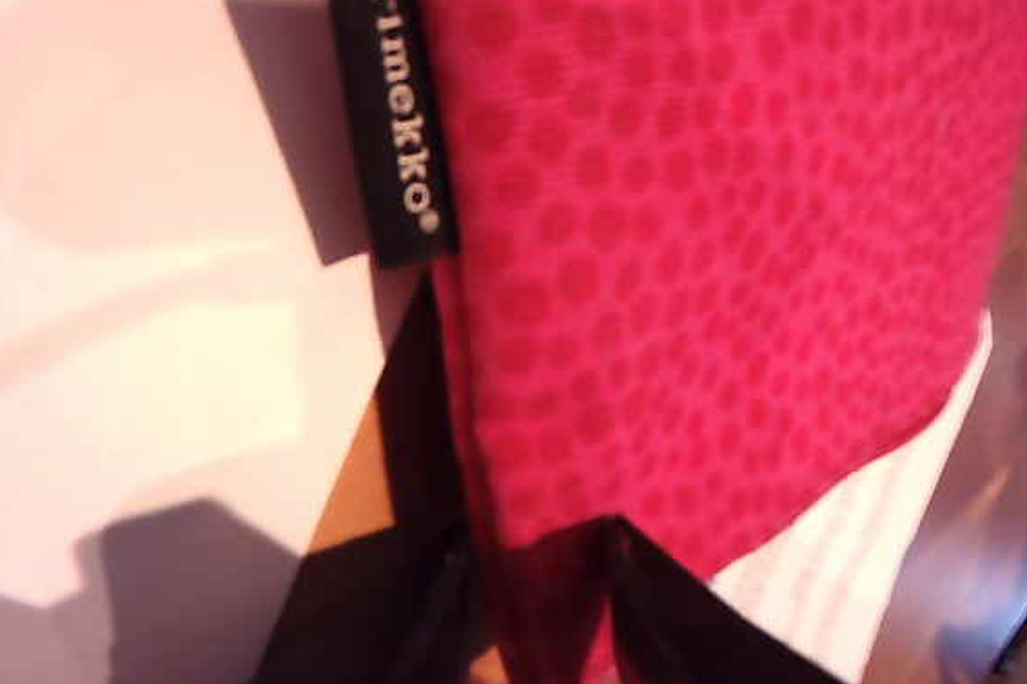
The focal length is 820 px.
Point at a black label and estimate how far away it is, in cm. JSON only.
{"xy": [392, 102], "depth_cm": 9.5}
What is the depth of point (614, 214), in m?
0.111
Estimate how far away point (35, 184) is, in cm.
9.0
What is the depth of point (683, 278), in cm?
12.4
